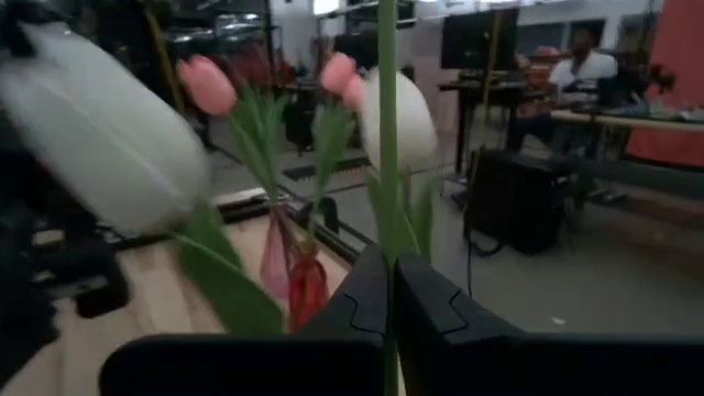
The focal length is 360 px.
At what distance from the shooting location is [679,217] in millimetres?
2221

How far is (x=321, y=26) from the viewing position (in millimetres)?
4689

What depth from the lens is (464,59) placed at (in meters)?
2.77

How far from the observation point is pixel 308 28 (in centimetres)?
465.0

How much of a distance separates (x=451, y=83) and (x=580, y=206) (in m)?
1.42

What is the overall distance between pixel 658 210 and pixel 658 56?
4.285 ft

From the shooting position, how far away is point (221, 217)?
0.74 metres

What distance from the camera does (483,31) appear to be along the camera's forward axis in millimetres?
2530

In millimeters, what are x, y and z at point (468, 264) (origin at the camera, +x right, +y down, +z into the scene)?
(663, 381, 2113)

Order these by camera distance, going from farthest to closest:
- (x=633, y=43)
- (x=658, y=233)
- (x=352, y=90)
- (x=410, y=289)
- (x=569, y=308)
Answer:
1. (x=633, y=43)
2. (x=658, y=233)
3. (x=569, y=308)
4. (x=352, y=90)
5. (x=410, y=289)

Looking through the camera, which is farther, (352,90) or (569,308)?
(569,308)

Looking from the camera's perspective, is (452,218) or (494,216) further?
(452,218)

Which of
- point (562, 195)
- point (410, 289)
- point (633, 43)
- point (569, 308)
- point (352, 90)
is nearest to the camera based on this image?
point (410, 289)

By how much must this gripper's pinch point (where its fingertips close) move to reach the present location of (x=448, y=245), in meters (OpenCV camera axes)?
(0.592, 0.280, 2.223)

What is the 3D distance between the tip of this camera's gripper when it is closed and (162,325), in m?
0.46

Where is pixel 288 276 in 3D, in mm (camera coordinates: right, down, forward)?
(-92, 106, 496)

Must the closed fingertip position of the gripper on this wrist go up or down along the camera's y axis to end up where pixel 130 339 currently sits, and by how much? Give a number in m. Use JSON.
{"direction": "down", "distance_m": 0.151}

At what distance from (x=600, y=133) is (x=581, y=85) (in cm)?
36.6

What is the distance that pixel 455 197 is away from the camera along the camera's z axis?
3.06m

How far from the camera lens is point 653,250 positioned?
2246 millimetres

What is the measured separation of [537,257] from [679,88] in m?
1.82

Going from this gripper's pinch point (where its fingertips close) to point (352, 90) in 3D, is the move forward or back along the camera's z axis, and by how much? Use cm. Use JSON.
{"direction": "forward", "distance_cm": 30.7}

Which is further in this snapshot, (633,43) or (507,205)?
(633,43)

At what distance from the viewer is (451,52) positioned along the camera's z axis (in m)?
2.88

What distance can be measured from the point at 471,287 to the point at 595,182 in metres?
1.35

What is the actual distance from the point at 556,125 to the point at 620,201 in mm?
660

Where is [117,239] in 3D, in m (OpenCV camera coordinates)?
(-0.425, 0.070, 0.634)
